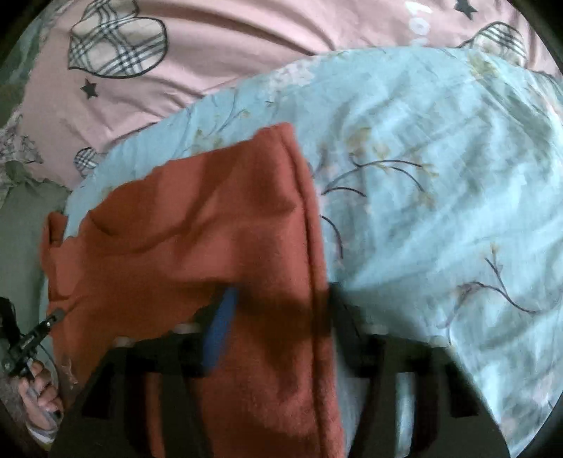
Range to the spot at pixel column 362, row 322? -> 0.077 m
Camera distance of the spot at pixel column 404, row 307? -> 0.089 m
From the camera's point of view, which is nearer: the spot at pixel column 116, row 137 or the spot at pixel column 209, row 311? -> The spot at pixel column 209, row 311
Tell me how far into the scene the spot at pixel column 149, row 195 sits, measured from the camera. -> 0.172 m
